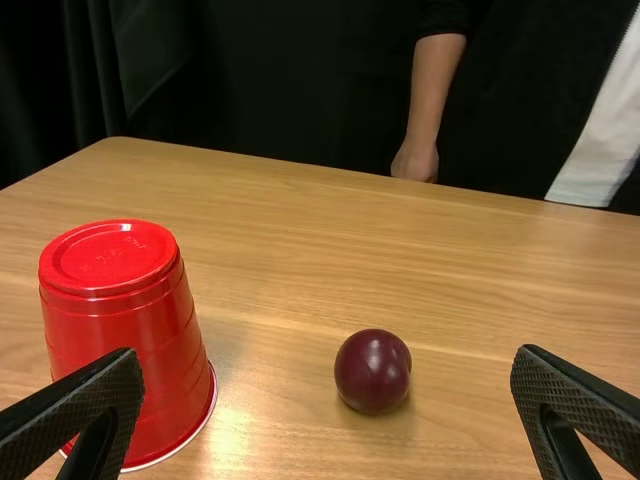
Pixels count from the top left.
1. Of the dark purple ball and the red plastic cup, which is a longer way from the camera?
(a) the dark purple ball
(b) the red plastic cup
a
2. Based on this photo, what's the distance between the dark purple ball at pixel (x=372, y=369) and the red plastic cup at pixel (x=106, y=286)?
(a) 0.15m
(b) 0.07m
a
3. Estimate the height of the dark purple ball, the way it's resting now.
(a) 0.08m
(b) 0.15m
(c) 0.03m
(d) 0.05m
d
